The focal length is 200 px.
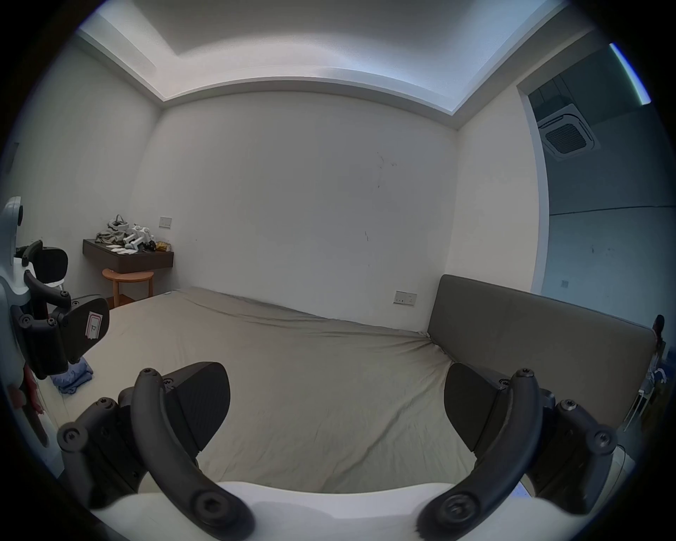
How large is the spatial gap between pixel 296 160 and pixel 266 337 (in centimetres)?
125.1

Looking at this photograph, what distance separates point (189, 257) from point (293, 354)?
1.290 m

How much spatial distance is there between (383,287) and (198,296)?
54.47 inches

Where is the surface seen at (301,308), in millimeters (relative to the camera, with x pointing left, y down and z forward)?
(271, 278, 1461)

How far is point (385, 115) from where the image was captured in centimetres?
132.6

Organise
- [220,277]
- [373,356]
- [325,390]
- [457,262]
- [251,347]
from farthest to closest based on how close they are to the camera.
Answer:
1. [220,277]
2. [457,262]
3. [373,356]
4. [251,347]
5. [325,390]

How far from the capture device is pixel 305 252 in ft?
4.671

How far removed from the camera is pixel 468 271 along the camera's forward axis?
1.161m

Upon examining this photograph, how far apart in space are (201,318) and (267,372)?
0.580 metres

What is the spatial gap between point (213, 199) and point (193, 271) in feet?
2.076

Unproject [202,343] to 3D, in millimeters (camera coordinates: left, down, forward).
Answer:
(605, 325, 718)

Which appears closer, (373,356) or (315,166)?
(373,356)

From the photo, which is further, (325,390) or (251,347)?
(251,347)

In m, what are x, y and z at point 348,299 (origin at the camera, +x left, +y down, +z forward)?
(-0.078, 0.215, 1.464)

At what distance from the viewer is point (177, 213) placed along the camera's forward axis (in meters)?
1.358

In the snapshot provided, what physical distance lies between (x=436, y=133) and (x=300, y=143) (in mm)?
1178

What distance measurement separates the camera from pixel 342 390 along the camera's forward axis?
673mm

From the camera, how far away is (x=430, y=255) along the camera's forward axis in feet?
4.756

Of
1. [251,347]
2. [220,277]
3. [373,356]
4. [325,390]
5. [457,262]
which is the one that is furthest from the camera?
[220,277]

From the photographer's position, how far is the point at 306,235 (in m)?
1.413

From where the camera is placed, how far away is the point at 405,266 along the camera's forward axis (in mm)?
1452

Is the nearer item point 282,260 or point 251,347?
point 251,347

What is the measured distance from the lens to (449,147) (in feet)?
4.474
